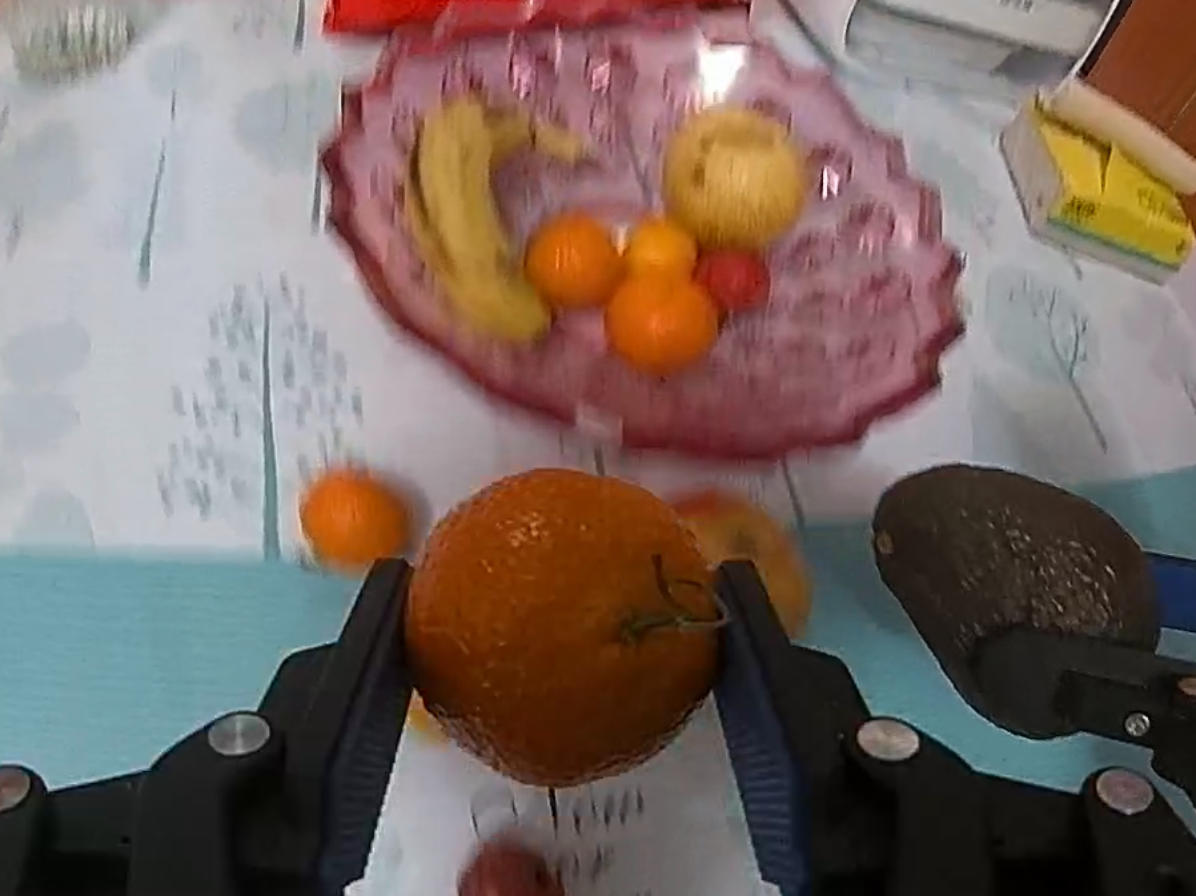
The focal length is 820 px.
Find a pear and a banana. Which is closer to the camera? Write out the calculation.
Pear: pixel (737, 177), depth ~ 33.9 cm
Banana: pixel (470, 220), depth ~ 30.6 cm
Comparison: 30.6 < 33.9
Closer: banana
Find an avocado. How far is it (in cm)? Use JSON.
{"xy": [1010, 574], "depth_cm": 15.3}
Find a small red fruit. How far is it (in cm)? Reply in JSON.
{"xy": [510, 894], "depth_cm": 20.2}
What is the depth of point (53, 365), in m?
0.307
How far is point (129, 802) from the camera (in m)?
0.068
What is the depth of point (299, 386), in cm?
32.3
